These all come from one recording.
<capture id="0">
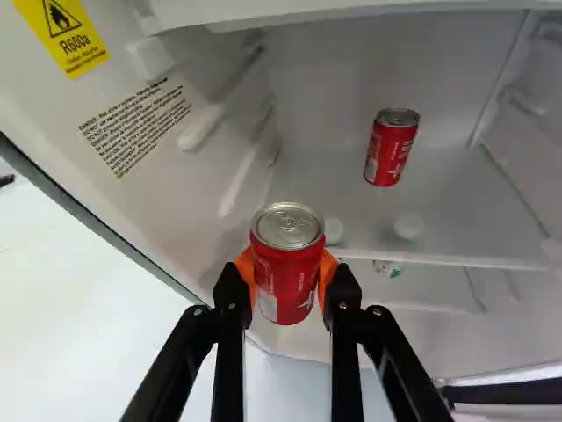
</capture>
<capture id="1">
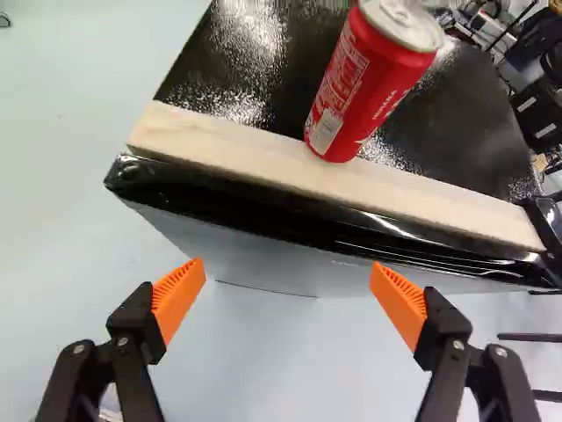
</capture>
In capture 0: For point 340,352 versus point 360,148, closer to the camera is point 340,352.
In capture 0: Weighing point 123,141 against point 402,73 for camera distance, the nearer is point 123,141.
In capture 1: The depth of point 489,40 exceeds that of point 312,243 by 1193 mm.
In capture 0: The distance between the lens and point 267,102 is 358 mm.
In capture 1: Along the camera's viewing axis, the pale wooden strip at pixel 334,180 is 194 mm out.
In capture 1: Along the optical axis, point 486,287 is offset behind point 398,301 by 119 mm.
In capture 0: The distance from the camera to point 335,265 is 168 mm.
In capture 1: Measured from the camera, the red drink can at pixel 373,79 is 127 mm away.
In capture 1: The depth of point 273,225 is 189 mm.
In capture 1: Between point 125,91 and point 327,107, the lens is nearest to point 327,107.
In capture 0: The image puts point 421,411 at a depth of 76 mm.
